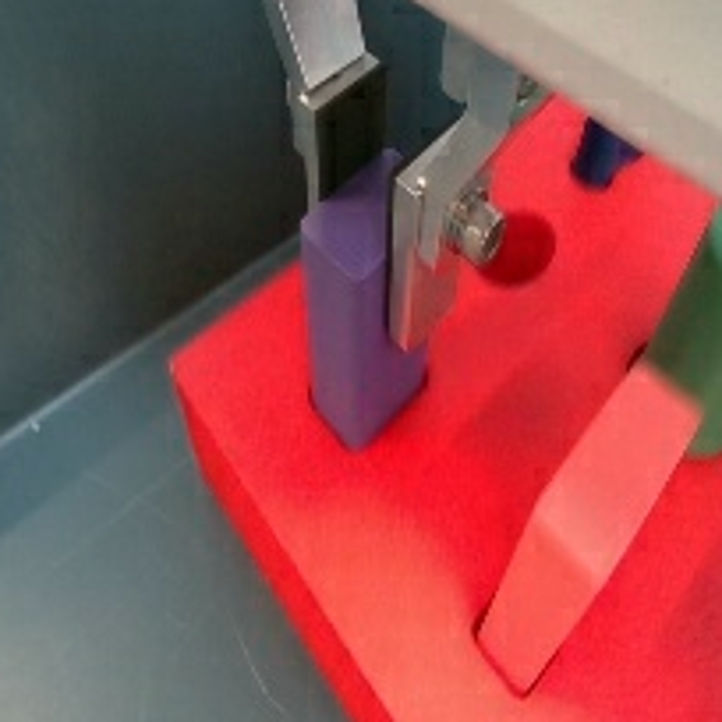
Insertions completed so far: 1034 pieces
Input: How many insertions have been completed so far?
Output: So far, 1034 pieces have been inserted.
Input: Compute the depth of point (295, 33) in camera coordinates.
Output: 12.8cm
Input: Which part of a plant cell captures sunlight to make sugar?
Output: The chloroplast
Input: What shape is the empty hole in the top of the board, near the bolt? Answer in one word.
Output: Round
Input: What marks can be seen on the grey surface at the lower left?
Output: Thin, light scratches
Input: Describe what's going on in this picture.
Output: A metal gripper has its jaws around a purple block standing in a slot in a red base, with other coloured pieces nearby.
